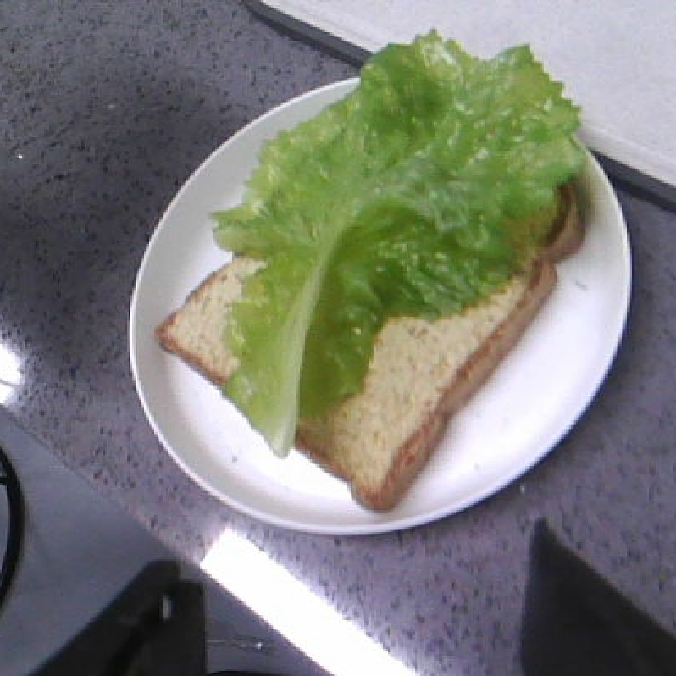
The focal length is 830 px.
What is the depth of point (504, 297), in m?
0.283
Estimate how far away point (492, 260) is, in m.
0.280
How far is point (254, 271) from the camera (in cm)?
30.1
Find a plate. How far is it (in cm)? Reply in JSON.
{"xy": [537, 393], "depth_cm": 28.1}
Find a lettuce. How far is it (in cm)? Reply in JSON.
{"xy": [383, 210], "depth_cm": 28.3}
